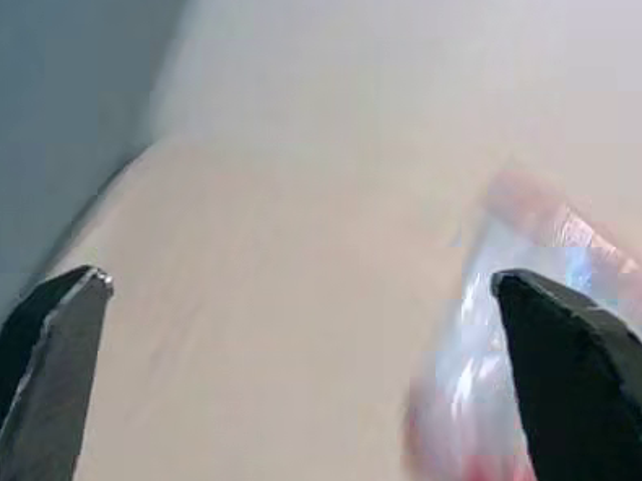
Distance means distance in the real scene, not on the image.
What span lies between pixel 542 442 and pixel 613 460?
1.6 centimetres

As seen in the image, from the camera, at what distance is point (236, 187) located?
0.994 meters

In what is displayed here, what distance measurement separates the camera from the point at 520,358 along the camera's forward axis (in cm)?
10.5

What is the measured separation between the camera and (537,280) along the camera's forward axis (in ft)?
0.356

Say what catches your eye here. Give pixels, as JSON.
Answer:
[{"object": "wrapper", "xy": [473, 392]}]

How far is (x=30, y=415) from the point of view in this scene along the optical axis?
72 millimetres

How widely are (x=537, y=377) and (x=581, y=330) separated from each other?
1.3cm

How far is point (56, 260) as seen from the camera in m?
0.653

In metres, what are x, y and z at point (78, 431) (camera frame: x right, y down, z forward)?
(-0.033, 0.026, 0.088)

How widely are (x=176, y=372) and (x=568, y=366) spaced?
0.526 meters

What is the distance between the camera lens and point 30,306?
84 millimetres

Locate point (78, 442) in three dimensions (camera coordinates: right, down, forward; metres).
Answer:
(-0.033, 0.028, 0.088)

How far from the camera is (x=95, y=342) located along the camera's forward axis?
0.320 ft

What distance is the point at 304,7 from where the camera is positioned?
0.916m
